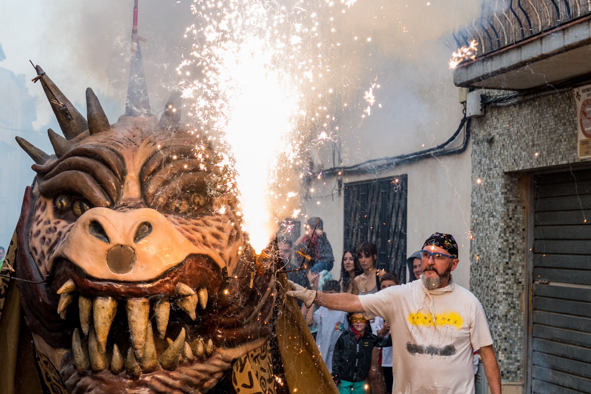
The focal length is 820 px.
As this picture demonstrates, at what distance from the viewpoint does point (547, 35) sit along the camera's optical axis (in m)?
5.48

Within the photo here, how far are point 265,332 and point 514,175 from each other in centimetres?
381

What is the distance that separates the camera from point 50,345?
3228 mm

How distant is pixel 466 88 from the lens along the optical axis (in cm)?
727

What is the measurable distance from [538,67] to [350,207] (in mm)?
3658

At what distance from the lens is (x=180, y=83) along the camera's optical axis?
443 centimetres

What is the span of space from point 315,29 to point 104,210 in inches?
145

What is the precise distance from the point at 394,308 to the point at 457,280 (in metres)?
3.24

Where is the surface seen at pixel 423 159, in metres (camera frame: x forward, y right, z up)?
(8.01, 1.21, 0.36)

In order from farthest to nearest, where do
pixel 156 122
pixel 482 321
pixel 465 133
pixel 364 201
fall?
pixel 364 201 → pixel 465 133 → pixel 482 321 → pixel 156 122

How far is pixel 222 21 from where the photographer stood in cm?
500

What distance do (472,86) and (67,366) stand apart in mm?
4594

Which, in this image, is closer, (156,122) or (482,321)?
(156,122)

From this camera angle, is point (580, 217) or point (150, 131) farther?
point (580, 217)

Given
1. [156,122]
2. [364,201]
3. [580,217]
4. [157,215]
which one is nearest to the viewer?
[157,215]

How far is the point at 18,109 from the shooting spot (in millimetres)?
10725

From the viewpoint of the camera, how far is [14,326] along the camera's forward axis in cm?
368

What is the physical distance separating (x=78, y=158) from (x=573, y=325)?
439 cm

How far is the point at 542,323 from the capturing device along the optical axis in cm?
670

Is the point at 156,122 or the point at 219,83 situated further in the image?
the point at 219,83

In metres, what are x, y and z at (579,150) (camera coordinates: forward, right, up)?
(6.01, 2.00, 0.33)

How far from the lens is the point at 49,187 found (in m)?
3.29

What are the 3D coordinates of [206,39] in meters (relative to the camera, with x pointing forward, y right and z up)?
(4.74, -0.52, 0.91)
